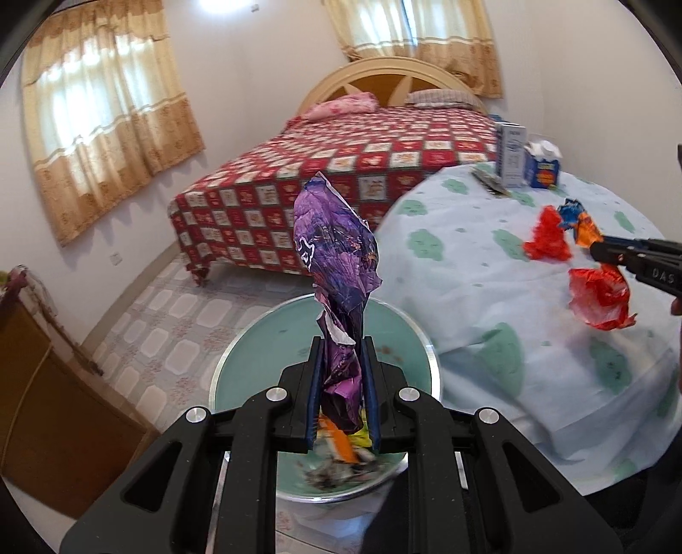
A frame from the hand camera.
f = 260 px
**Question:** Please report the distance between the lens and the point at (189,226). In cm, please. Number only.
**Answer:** 117.9

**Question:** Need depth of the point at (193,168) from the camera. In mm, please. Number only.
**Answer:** 1991

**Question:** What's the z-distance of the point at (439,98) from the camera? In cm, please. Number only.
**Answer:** 170.8

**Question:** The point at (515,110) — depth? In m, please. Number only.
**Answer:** 1.727

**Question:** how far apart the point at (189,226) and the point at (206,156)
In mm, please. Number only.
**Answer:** 1394

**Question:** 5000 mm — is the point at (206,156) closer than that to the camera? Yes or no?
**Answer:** yes

